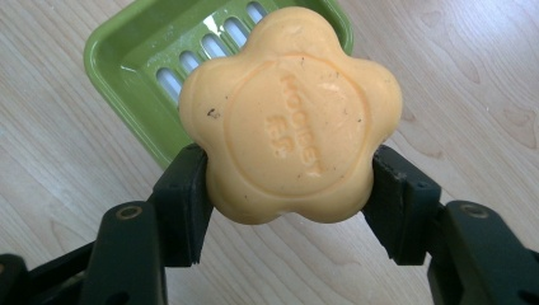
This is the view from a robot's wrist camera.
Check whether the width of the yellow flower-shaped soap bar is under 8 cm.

Yes

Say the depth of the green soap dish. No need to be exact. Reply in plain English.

About 16 cm from the camera.

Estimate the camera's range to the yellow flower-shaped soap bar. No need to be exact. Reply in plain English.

7 cm, roughly.

